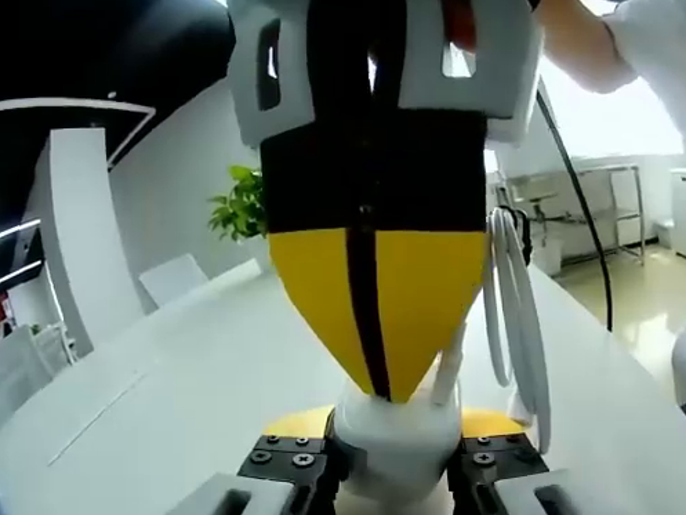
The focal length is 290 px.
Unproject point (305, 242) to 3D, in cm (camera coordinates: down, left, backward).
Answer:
(-0.3, 0.8, -6.1)

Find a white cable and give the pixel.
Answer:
(512, 323)

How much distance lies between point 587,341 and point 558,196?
2.095 meters

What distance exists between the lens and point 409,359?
0.058 m

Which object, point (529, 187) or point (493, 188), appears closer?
point (529, 187)

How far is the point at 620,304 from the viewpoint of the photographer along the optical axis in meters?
1.114

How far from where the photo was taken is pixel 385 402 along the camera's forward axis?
2.87 inches

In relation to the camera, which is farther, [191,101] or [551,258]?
[191,101]

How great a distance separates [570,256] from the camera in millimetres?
1743

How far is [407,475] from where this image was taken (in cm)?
6.8

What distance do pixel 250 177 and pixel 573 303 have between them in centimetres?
83.8

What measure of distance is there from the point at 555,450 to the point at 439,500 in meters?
0.064

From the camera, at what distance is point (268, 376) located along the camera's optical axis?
0.275 metres

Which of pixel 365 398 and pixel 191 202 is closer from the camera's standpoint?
pixel 365 398

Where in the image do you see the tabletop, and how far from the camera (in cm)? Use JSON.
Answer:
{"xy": [181, 399], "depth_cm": 26.6}

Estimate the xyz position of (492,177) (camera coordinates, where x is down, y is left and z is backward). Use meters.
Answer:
(-0.626, -1.108, -1.949)

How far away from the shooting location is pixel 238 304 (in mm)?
623

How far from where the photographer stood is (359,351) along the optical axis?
63 mm

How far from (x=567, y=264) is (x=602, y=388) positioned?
7.606 ft
